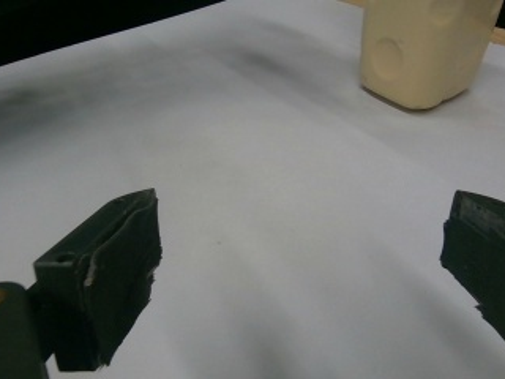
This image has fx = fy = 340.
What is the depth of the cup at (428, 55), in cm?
27.0
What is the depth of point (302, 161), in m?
0.261
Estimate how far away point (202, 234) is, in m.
0.219
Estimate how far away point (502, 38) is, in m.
0.424
